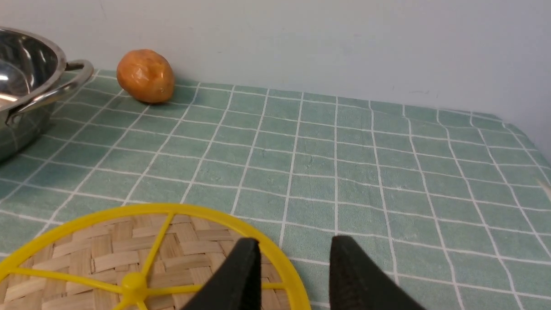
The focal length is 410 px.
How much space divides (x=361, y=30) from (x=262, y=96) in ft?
0.494

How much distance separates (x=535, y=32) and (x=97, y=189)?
1.634 ft

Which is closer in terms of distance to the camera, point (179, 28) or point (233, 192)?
point (233, 192)

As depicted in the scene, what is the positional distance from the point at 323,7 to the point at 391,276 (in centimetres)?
32.3

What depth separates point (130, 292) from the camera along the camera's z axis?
25.7 cm

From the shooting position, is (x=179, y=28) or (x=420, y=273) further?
(x=179, y=28)

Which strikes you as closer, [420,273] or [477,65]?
[420,273]

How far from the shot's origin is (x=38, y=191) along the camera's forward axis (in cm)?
35.8

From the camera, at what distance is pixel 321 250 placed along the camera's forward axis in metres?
0.327

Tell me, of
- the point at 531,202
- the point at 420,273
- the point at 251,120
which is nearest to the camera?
the point at 420,273

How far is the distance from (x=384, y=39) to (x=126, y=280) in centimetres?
39.6

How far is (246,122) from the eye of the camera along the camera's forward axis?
49.2cm

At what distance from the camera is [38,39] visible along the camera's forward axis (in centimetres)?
45.0

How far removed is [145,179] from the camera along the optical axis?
38.4cm

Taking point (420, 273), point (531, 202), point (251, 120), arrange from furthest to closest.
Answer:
point (251, 120)
point (531, 202)
point (420, 273)

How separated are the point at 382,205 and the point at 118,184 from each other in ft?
0.792

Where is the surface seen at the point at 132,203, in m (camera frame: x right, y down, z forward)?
(-0.122, 0.042, 0.356)

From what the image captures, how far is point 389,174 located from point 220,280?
14.08 inches

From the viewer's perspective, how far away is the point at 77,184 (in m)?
0.370

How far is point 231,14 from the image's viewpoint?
51.1 centimetres

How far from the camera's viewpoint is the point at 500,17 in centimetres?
46.9

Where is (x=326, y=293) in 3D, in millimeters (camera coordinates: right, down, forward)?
(36, 98, 291)

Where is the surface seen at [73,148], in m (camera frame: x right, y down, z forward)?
(-0.202, -0.007, 0.417)
